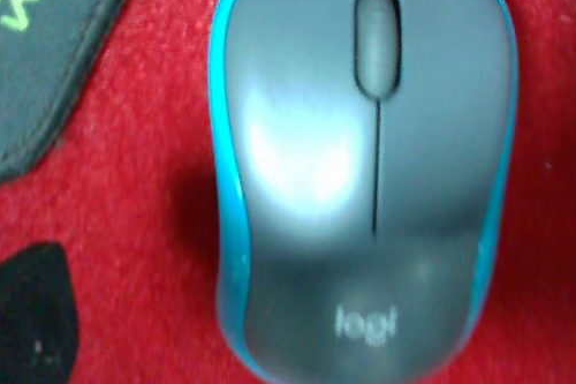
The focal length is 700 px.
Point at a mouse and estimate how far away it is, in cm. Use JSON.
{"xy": [362, 44], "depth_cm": 11.2}
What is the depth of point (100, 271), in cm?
10.6
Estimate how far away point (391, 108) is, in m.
0.11
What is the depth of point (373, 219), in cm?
11.4
